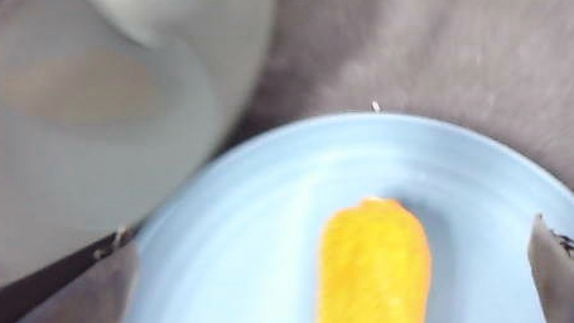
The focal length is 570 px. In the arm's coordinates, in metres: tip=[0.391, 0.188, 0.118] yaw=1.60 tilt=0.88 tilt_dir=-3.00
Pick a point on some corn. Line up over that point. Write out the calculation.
Corn: at (372, 302)
Going straight down, the gripper lands at: (362, 307)
Offset right in the picture: about 0.004 m
Offset up in the picture: about 0.002 m
Picture right, in the arm's axes = (cos(yaw), sin(yaw)) = (cos(1.60), sin(1.60)) = (-0.029, 1.000)
Picture up, in the arm's axes = (-sin(yaw), cos(yaw)) = (-1.000, -0.029)
Move = offset right * picture right + offset up * picture up = 0.004 * (-0.029, 1.000) + 0.002 * (-1.000, -0.029) = (-0.002, 0.004) m
New position = tip + move = (0.391, 0.188) + (-0.002, 0.004) = (0.389, 0.192) m
Length of the move = sqrt((-0.002)^2 + 0.004^2) = 0.004 m
Already lined up (within 0.02 m)? 0.004 < 0.02, so yes
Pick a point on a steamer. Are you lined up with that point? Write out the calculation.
Steamer: at (115, 86)
Going straight down, the gripper lands at: (362, 307)
Offset right in the picture: about -0.070 m
Offset up in the picture: about 0.055 m
Picture right, in the arm's axes = (cos(yaw), sin(yaw)) = (cos(1.60), sin(1.60)) = (-0.029, 1.000)
Picture up, in the arm's axes = (-sin(yaw), cos(yaw)) = (-1.000, -0.029)
Move = offset right * picture right + offset up * picture up = -0.070 * (-0.029, 1.000) + 0.055 * (-1.000, -0.029) = (-0.053, -0.072) m
New position = tip + move = (0.391, 0.188) + (-0.053, -0.072) = (0.338, 0.116) m
Length of the move = sqrt((-0.053)^2 + (-0.072)^2) = 0.089 m
Lined up (within 0.02 m)? 0.089 >= 0.02, so no
